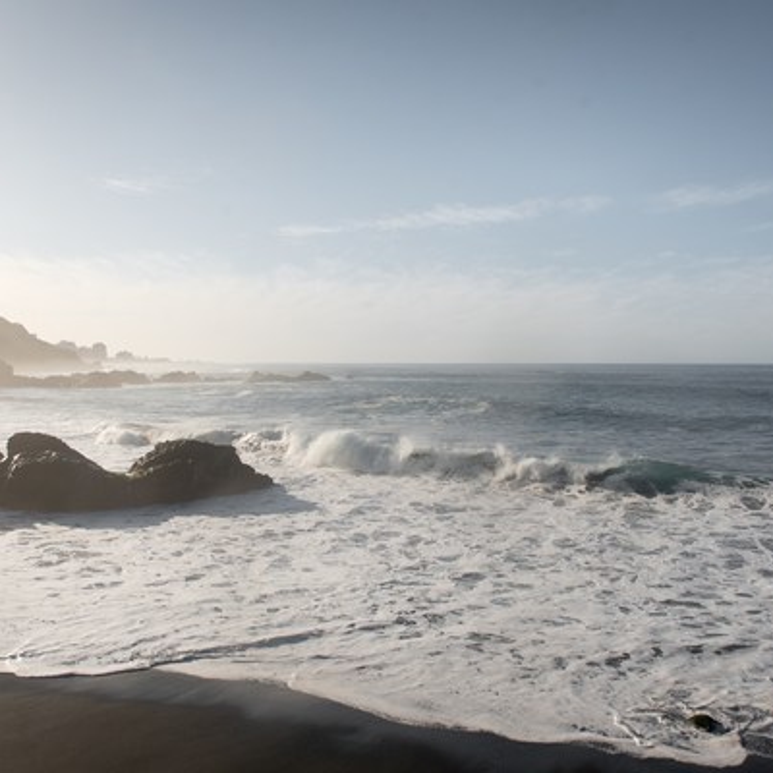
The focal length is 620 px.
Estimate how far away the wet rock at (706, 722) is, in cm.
552.3
